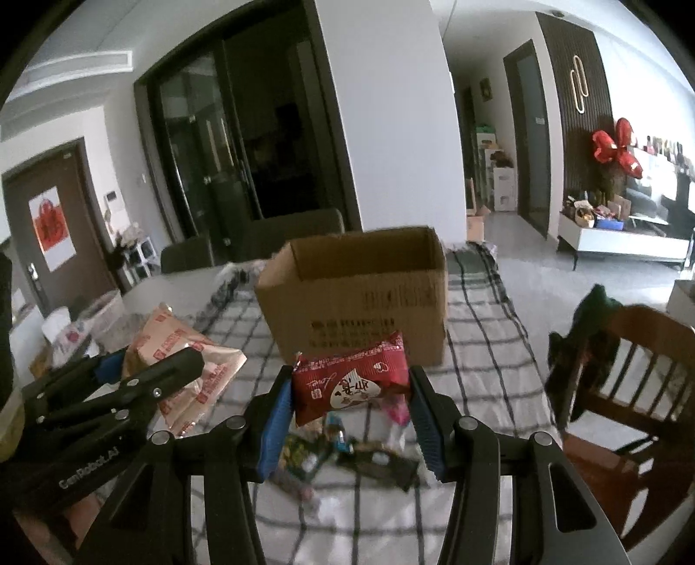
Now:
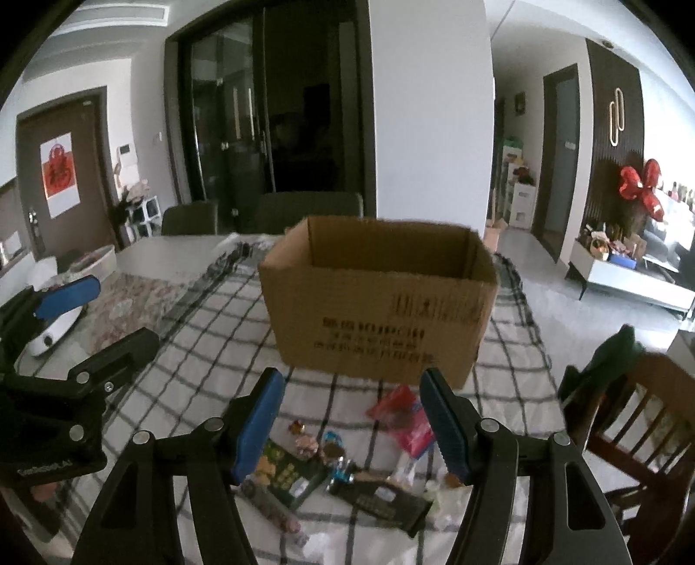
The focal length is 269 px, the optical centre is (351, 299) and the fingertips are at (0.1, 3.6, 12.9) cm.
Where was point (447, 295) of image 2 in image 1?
[403, 286]
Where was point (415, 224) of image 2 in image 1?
[381, 232]
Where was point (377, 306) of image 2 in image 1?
[351, 305]
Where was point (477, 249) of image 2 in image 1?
[433, 243]
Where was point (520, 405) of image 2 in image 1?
[497, 373]
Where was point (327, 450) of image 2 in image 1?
[329, 429]
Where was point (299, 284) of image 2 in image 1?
[289, 297]
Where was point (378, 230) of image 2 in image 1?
[349, 240]
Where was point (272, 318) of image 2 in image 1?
[272, 330]
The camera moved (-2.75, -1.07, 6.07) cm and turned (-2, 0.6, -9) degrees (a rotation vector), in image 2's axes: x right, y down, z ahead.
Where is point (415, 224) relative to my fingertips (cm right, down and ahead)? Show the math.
In image 1: (381, 232)
Lens distortion: too large to triangulate
Estimated depth ≈ 33.4 cm
Right of the camera ≈ 8.4 cm
Down from the camera ≈ -9.8 cm
From the fingertips = (right, down, depth) − fingertips = (8.4, -9.8, 33.4) − (0.1, 3.6, 12.9) = (8.3, -13.4, 20.5) cm
Would the fingertips close on that exact spot? no
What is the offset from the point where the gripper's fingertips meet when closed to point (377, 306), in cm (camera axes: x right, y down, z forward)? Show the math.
In image 1: (351, 305)
Lens distortion: small
Without the rotation = (351, 305) rotated by (2, -0.6, 9) degrees = (348, 295)
Disparity in x = 348 − 377 = -29 px
Pixels from centre = 348 − 351 = -3 px
Depth = (focal length × move right − pixels from centre × move ahead) ÷ disparity = (269 × (-2.75) − (-3) × 6.07) ÷ (-29) = (-739.75 − (-18.21)) ÷ (-29) = -721.54 ÷ (-29) = 24.9 cm
Right of the camera = (x − centre x) × depth ÷ focal length = (377 − 351) × 24.9 ÷ 269 = 2.4 cm
Down from the camera = (y − centre y) × depth ÷ focal length = (306 − 299) × 24.9 ÷ 269 = 0.6 cm
From the fingertips = (right, down, depth) − fingertips = (2.4, 0.6, 24.9) − (0.1, 3.6, 12.9) = (2.3, -3.0, 12.0) cm
Would the fingertips close on that exact spot? no
